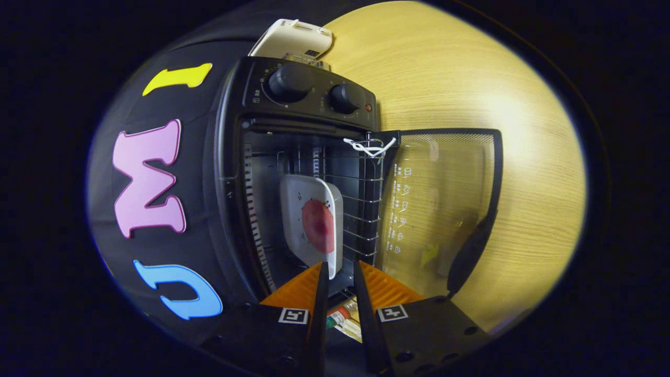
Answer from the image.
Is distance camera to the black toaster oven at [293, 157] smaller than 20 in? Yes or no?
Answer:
yes
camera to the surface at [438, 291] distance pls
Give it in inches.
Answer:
6.9 in
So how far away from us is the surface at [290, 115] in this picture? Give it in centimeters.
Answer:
12.2 cm
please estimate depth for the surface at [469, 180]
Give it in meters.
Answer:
0.143 m
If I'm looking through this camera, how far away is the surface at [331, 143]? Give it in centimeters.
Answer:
21.7 cm
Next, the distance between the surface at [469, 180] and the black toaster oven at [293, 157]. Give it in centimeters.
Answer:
29.1 cm
